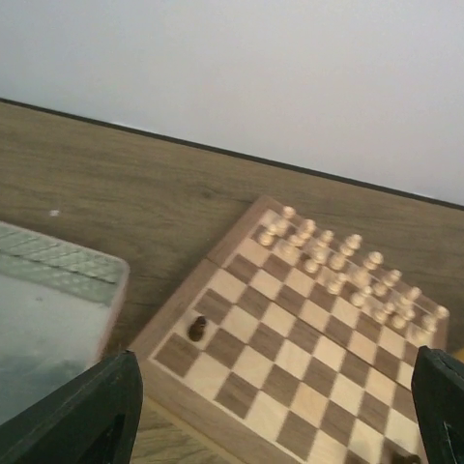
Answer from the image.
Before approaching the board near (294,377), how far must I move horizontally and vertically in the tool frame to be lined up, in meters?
0.017 m to the right; 0.197 m down

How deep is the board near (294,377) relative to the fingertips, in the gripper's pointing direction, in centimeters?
19.3 cm

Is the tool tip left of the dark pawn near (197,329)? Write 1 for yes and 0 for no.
0

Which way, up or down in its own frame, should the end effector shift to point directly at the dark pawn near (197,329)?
down

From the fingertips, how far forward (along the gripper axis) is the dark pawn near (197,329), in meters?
0.194 m

